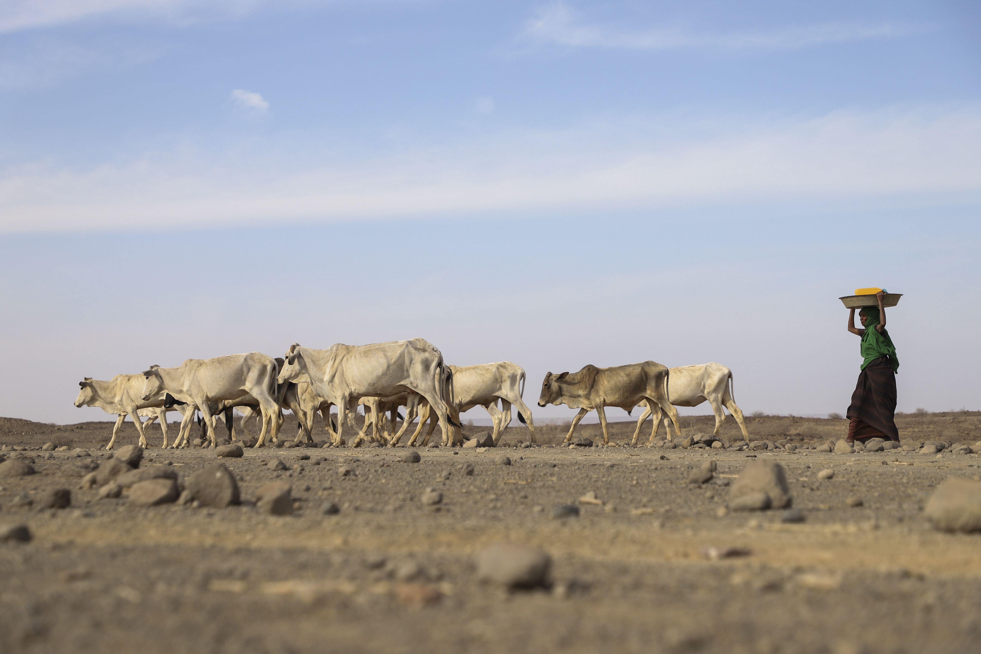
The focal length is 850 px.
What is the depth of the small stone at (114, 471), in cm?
832.8
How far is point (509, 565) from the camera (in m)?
3.82
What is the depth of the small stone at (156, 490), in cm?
697.3
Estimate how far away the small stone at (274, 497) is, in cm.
648.8
